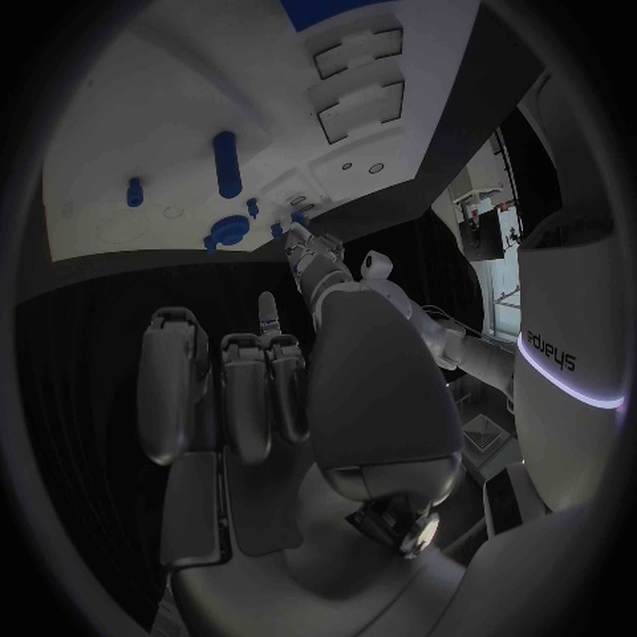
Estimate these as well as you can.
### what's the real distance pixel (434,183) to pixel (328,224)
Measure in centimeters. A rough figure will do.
I'd say 29 centimeters.

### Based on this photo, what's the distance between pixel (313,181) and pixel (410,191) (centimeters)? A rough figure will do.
~28 centimeters

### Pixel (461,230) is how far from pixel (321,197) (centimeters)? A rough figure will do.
Around 197 centimeters.

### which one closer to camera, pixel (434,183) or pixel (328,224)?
pixel (434,183)

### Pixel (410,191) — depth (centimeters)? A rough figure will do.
Maybe 36 centimeters.

